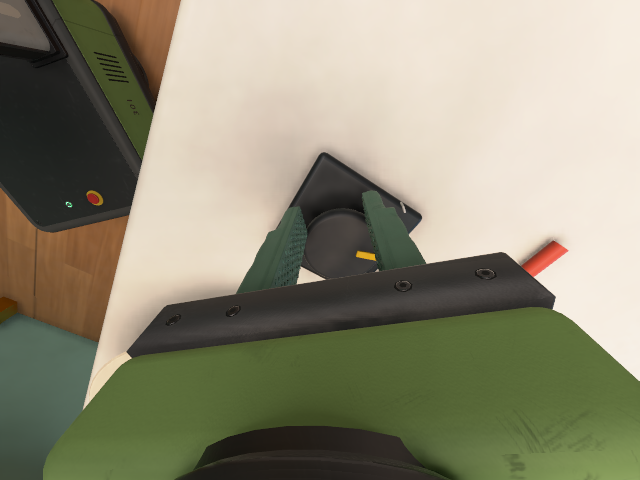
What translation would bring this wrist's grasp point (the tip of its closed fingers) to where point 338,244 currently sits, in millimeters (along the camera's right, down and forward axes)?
(5, 23, 10)

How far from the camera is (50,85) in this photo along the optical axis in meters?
0.62

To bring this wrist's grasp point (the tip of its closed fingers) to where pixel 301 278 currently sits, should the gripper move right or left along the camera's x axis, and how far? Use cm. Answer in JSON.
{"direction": "left", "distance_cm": 2.9}

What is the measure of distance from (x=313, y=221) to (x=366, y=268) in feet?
0.20

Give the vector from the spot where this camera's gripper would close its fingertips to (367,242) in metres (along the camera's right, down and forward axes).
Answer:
(0.027, 0.021, 0.008)

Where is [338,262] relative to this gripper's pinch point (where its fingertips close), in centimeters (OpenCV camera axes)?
(0.5, 3.8, 1.9)

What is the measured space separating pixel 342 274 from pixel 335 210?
0.06 m

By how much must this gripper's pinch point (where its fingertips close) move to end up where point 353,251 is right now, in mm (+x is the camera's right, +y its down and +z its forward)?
(17, 29, 13)

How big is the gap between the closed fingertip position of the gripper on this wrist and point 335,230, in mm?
13

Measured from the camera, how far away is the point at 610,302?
0.25 m

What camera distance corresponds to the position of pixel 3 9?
1.600 feet

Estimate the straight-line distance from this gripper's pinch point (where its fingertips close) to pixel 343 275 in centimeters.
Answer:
5.6

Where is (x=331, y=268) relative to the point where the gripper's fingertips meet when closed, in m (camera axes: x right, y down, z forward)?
(0.000, 0.043, 0.022)

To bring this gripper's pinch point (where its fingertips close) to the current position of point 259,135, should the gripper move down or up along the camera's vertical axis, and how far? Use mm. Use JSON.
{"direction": "up", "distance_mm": 62}

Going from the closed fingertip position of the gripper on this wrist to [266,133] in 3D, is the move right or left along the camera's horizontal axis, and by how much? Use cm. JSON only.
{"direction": "left", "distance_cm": 5.2}

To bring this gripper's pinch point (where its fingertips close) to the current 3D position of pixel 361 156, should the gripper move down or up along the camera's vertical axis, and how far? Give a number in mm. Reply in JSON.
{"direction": "up", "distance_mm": 47}

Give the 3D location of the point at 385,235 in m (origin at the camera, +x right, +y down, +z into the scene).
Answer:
(0.030, -0.002, 0.114)

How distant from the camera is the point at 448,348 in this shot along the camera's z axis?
4.8 cm

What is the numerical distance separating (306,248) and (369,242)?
50 millimetres

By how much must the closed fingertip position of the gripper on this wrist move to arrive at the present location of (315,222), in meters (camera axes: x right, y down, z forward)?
(-0.013, 0.006, 0.004)
